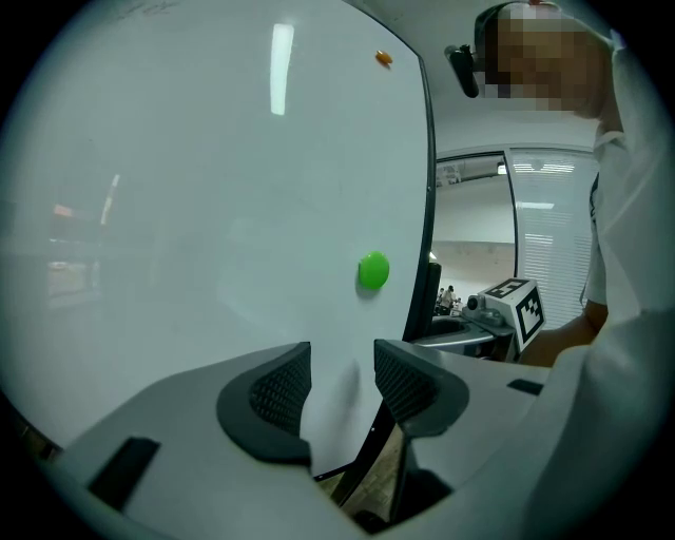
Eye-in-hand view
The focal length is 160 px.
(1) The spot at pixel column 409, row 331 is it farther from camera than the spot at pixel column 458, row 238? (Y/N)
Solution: N
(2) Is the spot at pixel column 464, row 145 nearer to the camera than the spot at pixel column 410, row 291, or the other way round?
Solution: the spot at pixel column 410, row 291
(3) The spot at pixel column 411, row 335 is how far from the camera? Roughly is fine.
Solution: 6 in
